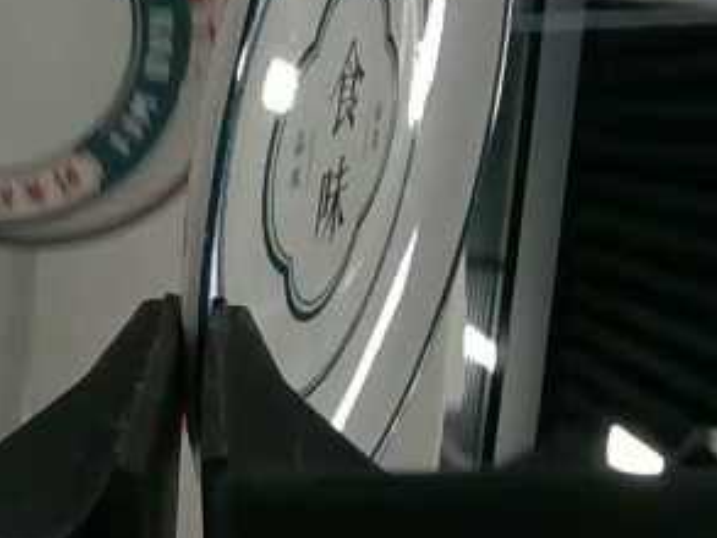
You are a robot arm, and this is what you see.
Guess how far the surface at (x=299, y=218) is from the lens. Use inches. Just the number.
6.7
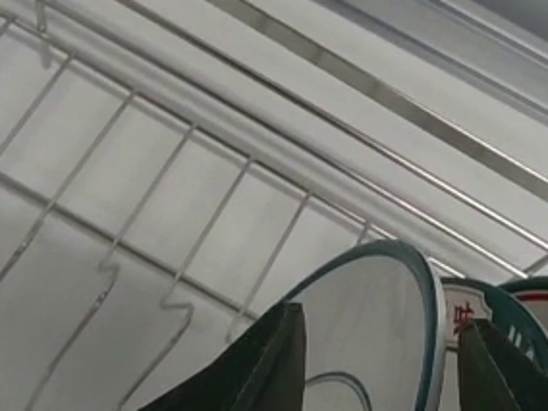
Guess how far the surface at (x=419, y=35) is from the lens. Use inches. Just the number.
16.1
